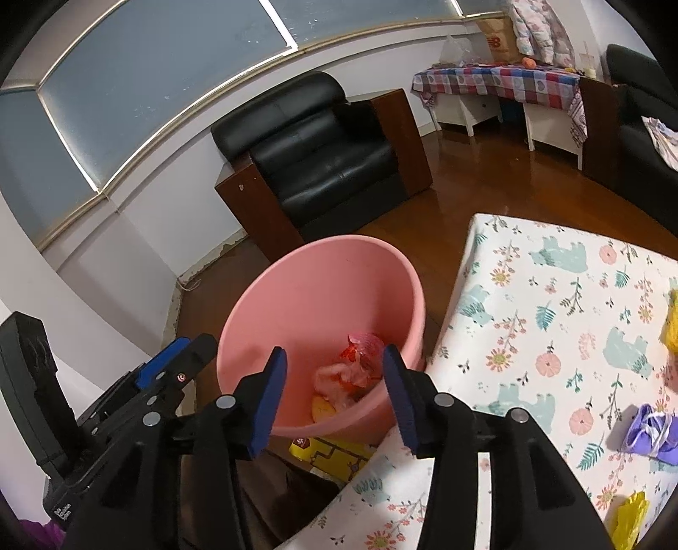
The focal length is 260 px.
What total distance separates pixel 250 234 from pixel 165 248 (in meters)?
1.023

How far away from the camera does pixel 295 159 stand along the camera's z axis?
126.9 cm

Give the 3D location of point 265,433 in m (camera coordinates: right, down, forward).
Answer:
(-0.025, 0.051, 0.078)

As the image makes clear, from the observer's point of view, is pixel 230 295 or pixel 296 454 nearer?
pixel 296 454

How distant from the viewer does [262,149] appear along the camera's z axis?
4.029 feet

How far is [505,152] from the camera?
117.4 cm

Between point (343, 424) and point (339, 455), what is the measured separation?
25.5 centimetres

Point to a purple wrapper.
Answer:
(648, 431)

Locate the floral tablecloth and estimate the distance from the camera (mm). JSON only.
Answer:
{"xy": [551, 296], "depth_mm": 175}

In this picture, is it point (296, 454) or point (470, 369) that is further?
point (296, 454)

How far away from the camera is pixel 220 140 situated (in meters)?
1.198

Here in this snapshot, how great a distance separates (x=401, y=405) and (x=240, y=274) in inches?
58.65

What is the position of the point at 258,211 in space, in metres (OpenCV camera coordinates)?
(-0.312, -0.299, 0.979)

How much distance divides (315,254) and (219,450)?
0.275m

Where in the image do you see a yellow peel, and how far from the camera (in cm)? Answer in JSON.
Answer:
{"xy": [322, 409], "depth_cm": 33.9}

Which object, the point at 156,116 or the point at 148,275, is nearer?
the point at 156,116

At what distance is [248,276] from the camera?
1388 mm

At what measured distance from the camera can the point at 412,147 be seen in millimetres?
1028

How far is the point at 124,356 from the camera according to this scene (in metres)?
0.703

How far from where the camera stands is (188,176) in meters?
1.364
